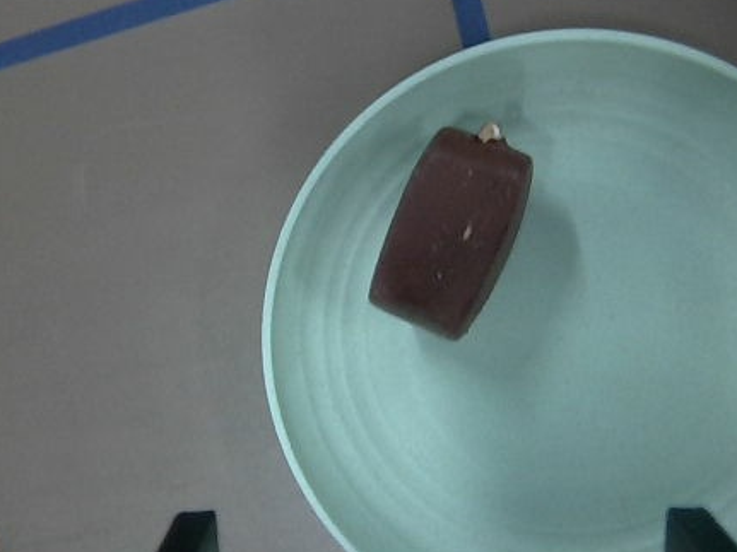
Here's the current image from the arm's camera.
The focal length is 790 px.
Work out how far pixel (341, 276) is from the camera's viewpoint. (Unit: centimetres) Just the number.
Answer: 28.1
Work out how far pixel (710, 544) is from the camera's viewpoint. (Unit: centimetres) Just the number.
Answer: 13.2
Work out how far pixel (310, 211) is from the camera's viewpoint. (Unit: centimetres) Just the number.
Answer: 26.5
